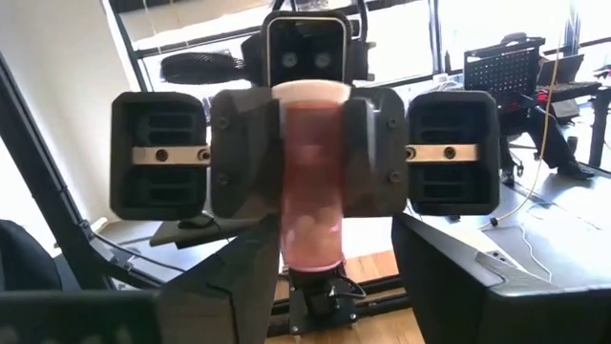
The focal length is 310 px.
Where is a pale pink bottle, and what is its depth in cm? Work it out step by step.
Location: (312, 98)
Edges: (311, 80), (311, 271)
Apparent span = 271 − 80 = 191 px
Physical span ≈ 7.1 cm
Depth = focal length × physical span / apparent span = 310 × 7.1 / 191 = 11.5 cm
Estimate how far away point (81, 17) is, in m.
2.88
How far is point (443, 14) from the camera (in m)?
3.23
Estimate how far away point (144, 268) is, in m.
0.54
